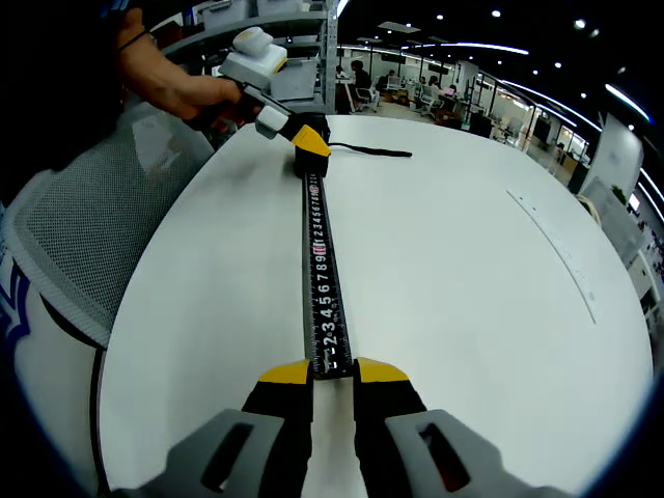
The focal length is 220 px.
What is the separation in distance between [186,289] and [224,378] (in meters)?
0.089

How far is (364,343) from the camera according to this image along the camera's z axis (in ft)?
0.458

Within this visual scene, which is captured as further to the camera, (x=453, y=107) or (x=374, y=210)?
(x=453, y=107)

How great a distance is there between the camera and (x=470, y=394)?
0.109m

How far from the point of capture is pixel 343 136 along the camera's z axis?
417 mm

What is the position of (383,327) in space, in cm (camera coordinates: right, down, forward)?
(3.4, 5.0, 14.8)

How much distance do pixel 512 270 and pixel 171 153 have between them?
0.548m

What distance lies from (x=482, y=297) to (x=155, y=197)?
1.472ft

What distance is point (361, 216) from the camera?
0.753 feet

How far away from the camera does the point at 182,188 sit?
31.7cm

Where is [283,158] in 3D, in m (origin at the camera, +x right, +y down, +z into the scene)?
(-0.088, -0.165, 0.335)

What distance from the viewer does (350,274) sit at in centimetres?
17.8

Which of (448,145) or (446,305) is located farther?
(448,145)

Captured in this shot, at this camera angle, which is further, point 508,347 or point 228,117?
point 228,117

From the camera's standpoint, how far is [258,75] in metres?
0.176

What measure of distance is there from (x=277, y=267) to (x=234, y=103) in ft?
0.672

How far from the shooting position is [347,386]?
11.7cm

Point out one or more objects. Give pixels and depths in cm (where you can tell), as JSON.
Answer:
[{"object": "mesh chair", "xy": [62, 228]}, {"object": "numbered blade", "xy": [317, 270], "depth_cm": 16.9}, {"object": "case", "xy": [309, 159], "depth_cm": 26.4}]
